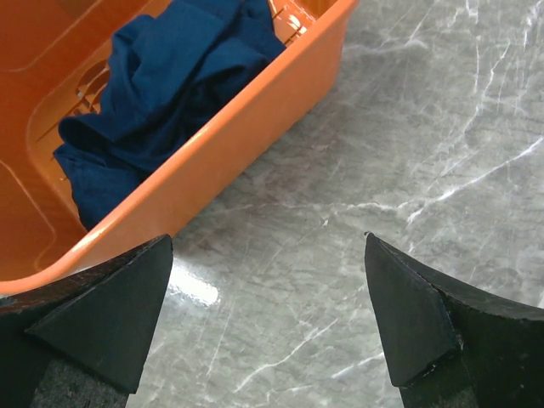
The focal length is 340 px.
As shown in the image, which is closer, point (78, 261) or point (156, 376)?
point (78, 261)

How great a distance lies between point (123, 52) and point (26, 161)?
0.196m

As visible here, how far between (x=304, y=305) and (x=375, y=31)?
1.043ft

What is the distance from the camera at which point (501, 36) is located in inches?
14.16

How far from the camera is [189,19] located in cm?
29.0

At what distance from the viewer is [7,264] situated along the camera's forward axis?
0.839ft

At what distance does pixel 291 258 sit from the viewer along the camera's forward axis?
359 millimetres

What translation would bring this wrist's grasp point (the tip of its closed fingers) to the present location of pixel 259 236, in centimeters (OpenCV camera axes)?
(-1.6, 1.9, 21.8)

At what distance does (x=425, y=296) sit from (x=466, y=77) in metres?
0.356

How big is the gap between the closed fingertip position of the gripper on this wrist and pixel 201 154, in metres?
0.102

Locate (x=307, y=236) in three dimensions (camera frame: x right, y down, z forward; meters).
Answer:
(0.031, 0.037, 0.360)

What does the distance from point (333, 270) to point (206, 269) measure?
5.46 inches

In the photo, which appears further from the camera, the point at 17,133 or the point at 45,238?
the point at 17,133

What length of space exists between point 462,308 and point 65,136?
13.86 inches

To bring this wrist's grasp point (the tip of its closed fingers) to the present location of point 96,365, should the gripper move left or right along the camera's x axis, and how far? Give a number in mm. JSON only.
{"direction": "left", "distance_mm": 44}

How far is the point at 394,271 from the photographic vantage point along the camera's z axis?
0.361 ft

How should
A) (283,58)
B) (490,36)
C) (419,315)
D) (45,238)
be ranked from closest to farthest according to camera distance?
(419,315) → (283,58) → (45,238) → (490,36)

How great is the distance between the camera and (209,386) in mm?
353

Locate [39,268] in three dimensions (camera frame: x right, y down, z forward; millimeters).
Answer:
(-198, 54, 273)

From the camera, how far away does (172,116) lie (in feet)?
0.967

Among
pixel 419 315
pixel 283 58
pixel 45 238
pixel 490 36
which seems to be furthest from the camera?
pixel 490 36

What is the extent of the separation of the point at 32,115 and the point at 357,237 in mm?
406

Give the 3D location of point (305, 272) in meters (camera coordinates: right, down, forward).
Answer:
(0.029, 0.074, 0.355)

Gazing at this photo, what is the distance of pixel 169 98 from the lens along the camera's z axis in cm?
28.3

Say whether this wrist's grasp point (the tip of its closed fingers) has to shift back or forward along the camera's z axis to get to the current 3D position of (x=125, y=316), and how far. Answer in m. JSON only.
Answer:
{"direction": "back", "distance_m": 0.044}

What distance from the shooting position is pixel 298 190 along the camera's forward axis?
1.208 ft

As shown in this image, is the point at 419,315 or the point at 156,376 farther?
the point at 156,376
